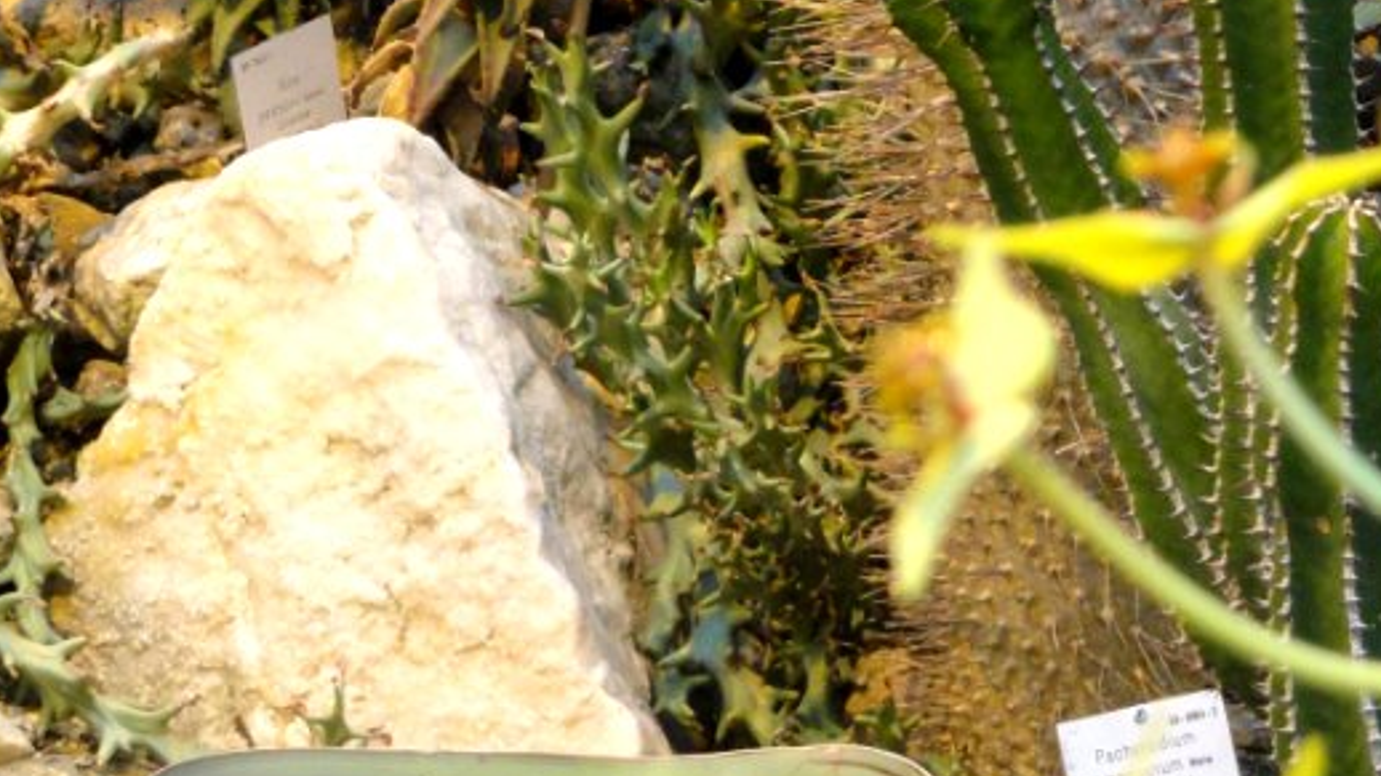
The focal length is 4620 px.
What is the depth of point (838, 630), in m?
2.12
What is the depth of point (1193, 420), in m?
1.77
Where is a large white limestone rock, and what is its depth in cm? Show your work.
Location: (355, 473)
Endpoints: (254, 153), (441, 745)
Span in pixels = √((441 - 254)² + (745 - 153)²) = 621 px
Physical span ≈ 27.7 cm
Depth = focal length × physical span / span in pixels = 4620 × 27.7 / 621 = 206.1 cm
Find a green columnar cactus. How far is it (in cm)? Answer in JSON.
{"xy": [1270, 86], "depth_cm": 171.0}
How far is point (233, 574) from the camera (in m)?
2.09
